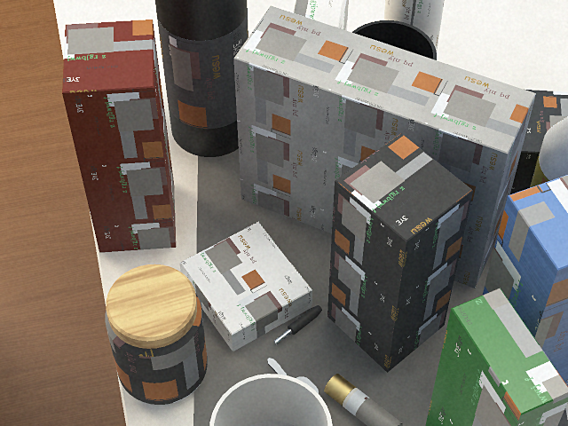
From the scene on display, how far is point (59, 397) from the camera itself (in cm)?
160.6

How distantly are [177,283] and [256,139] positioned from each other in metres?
0.16

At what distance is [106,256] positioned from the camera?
985 millimetres

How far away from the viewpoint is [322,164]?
92.8cm

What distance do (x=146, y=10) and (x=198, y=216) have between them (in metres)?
0.27

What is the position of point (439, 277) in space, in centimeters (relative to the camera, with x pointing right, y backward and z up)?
(11.8, -86.0, -4.9)

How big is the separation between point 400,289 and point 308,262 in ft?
0.57

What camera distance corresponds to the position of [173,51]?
95.1 cm

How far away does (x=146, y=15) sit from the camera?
116.2 cm

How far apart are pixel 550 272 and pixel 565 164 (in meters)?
0.18

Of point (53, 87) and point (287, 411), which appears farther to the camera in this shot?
point (53, 87)

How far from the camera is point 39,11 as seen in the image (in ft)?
6.79

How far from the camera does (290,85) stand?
870mm

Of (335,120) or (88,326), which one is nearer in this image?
(335,120)

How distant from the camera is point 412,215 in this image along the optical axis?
0.78 m

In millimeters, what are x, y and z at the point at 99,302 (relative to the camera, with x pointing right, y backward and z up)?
(-275, -1700, -133)

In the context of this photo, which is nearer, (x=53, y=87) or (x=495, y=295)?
(x=495, y=295)

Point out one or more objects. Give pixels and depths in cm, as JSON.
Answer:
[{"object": "box", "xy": [363, 103], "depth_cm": 84.8}]
